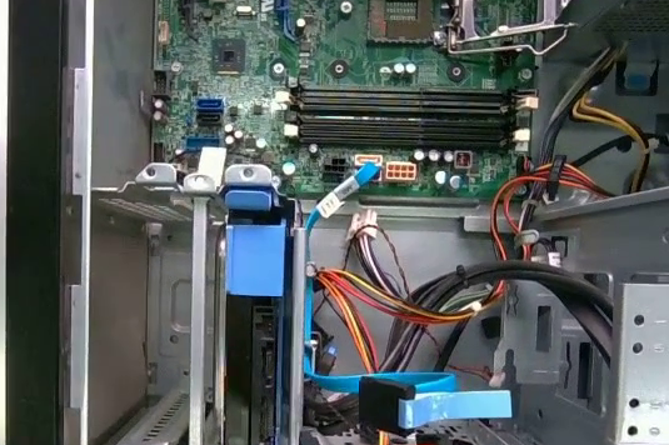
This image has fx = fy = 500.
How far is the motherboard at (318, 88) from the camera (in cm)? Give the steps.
Physical size ≈ 24.3 cm
Edges: (154, 88), (533, 88)
Apparent size = 533 - 154 = 379 px
Distance = focal length × physical size / apparent size = 500 × 24.3 / 379 = 32.1 cm
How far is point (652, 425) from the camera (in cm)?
17.7
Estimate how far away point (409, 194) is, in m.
0.322
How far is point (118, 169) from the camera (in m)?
0.272
